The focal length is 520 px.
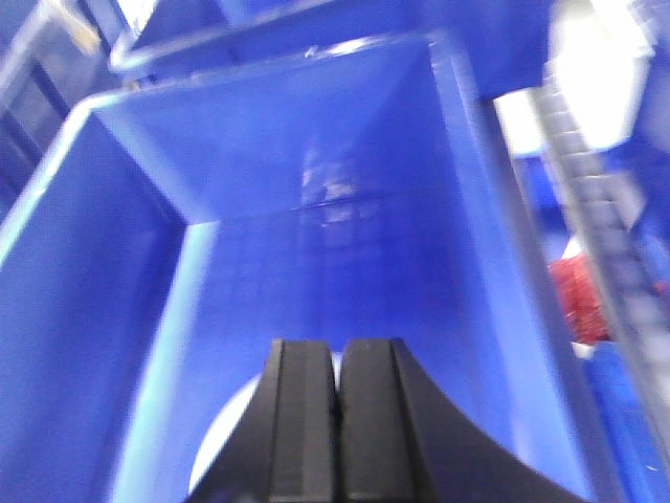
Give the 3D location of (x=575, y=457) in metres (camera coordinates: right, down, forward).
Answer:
(0.092, 0.085, 0.201)

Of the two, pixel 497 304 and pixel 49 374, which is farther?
pixel 49 374

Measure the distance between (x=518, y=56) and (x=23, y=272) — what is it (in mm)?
527

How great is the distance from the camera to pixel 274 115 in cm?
51.8

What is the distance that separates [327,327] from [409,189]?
193mm

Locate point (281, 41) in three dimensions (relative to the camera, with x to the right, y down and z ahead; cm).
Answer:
(-6.2, -22.8, 62.1)

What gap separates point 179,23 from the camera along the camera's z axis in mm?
776

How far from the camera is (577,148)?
0.585m

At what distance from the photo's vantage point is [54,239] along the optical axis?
418 millimetres

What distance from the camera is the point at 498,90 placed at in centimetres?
61.7

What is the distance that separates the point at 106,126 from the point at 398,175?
301 millimetres

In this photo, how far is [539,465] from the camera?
0.683 feet

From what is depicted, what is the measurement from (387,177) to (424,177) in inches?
1.56

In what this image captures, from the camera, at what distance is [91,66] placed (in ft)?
2.317

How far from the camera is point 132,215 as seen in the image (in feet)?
1.731

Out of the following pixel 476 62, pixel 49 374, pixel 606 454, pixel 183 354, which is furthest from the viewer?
pixel 476 62

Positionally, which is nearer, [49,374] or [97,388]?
[49,374]

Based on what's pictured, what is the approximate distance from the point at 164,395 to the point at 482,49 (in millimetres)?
478

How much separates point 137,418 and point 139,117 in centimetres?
28.5

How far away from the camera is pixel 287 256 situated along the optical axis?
1.809ft

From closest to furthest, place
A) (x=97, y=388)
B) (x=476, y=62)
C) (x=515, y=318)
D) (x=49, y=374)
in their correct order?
(x=515, y=318) → (x=49, y=374) → (x=97, y=388) → (x=476, y=62)

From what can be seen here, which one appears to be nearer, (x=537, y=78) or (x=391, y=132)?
(x=391, y=132)

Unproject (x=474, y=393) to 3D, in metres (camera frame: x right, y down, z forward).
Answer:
(0.105, 0.119, 0.391)
